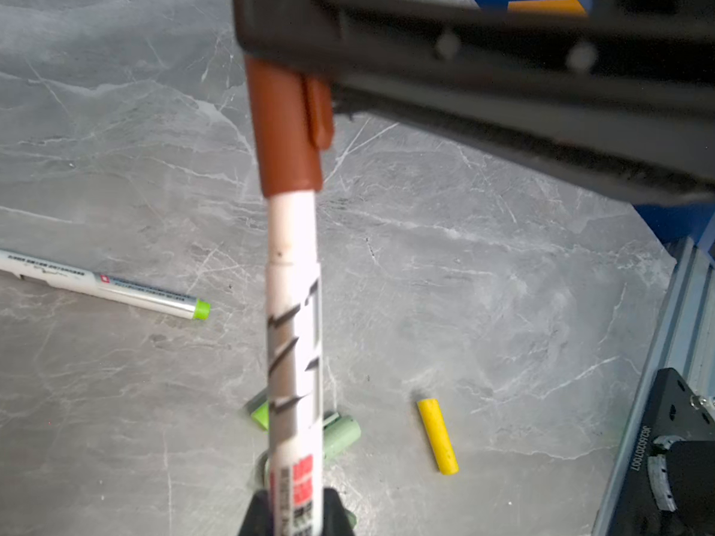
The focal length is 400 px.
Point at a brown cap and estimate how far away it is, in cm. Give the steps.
Pixel: (290, 123)
Edge pixels: (253, 127), (333, 117)
Size in pixels = sqrt((333 - 253)**2 + (127 - 117)**2) = 81 px
Real size ~ 1.3 cm
Depth = focal length * real size / size in pixels = 400 * 1.3 / 81 = 6.4 cm
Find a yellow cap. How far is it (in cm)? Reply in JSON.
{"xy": [437, 436], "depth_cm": 24.1}
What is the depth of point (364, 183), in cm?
29.3
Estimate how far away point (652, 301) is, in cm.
40.7
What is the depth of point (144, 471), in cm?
18.2
